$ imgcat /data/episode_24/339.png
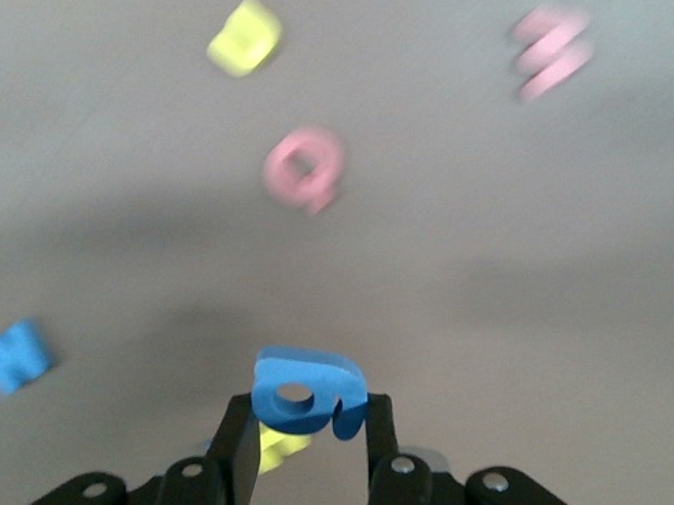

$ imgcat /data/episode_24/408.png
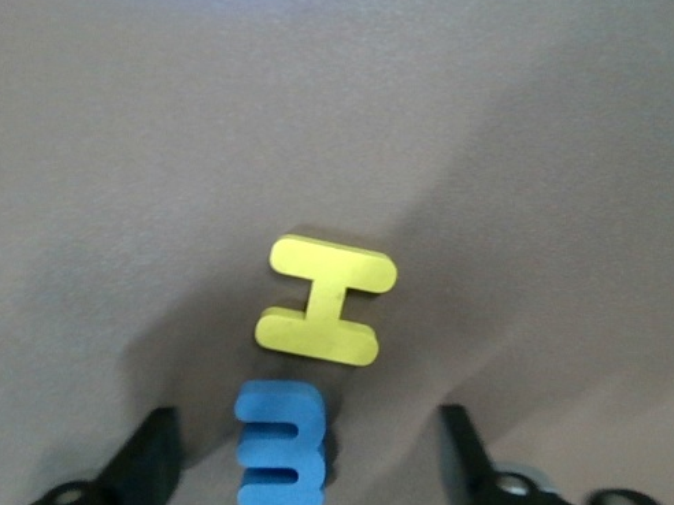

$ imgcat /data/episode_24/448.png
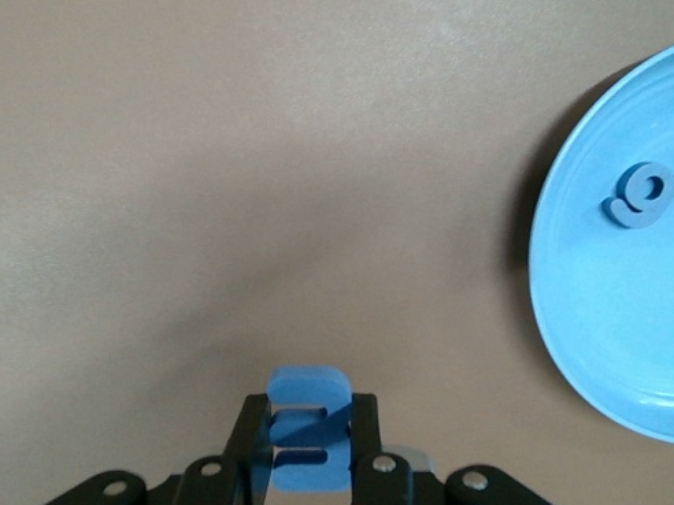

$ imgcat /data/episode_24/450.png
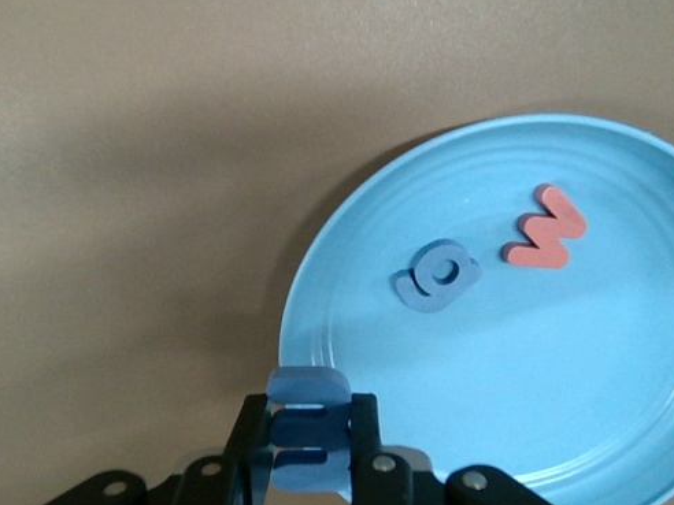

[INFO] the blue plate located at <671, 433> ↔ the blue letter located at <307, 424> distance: 7.1 in
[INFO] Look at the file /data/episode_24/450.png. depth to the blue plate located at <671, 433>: 9.2 in
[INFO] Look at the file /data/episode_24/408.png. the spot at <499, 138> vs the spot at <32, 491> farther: the spot at <32, 491>
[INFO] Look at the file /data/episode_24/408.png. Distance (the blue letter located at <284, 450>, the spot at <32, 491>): 3.0 in
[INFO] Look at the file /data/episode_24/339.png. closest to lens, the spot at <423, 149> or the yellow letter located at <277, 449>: the spot at <423, 149>
